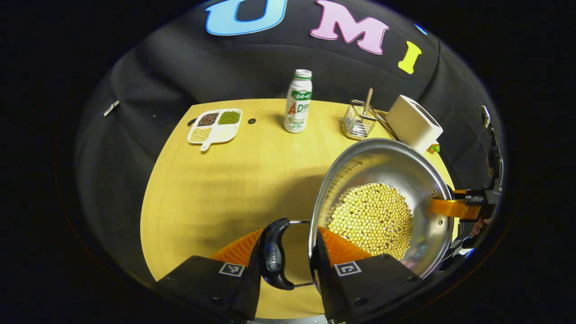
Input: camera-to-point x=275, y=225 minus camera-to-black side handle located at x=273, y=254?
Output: ~2.4 centimetres.
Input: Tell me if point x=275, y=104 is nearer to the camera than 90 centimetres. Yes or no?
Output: Yes.
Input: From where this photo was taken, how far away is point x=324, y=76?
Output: ~47.5 centimetres.
